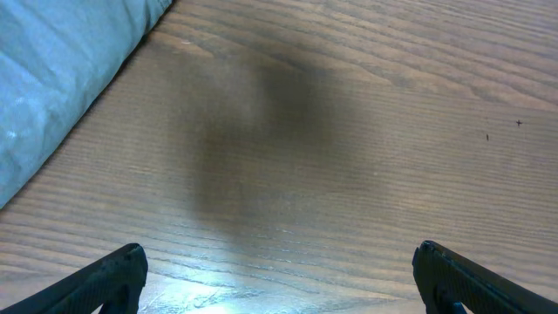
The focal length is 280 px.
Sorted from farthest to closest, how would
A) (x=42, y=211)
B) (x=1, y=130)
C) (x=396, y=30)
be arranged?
(x=396, y=30) > (x=42, y=211) > (x=1, y=130)

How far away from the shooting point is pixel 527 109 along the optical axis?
26.8cm

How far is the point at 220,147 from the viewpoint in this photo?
224 millimetres

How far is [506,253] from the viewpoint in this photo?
0.240m

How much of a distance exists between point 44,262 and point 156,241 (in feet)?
0.245

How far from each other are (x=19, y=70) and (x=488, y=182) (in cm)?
36.2

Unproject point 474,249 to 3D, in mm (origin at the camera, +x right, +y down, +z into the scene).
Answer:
(163, 77, 237)

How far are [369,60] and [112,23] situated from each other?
20.7cm

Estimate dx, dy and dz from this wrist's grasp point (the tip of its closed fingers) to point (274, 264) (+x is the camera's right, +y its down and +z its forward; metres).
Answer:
(-0.005, 0.047, 0.118)

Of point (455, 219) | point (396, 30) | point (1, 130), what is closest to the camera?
point (1, 130)

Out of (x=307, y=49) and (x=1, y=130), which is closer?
(x=1, y=130)

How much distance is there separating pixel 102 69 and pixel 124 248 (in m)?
0.165

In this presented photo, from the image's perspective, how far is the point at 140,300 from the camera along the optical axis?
0.649 ft

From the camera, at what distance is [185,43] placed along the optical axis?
235 mm

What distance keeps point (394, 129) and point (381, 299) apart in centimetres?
13.9

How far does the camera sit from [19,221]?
19.7 cm

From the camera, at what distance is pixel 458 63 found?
0.267 meters

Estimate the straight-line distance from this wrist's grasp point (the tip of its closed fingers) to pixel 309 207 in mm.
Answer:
132

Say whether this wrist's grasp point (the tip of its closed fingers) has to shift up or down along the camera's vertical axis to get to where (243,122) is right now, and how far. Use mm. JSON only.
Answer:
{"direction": "up", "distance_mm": 62}

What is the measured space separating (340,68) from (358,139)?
66 mm

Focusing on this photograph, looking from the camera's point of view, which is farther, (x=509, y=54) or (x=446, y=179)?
(x=509, y=54)

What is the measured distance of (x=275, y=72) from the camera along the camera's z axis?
0.789ft

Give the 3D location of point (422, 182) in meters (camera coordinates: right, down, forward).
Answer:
(0.120, 0.021, 0.241)

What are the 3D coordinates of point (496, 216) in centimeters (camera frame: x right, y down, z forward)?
(18.8, 5.2, 24.5)

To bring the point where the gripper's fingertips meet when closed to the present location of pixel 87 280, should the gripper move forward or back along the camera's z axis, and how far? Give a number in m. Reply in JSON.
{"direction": "back", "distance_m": 0.028}

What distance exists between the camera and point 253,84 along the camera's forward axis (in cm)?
23.6

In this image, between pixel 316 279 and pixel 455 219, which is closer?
pixel 316 279
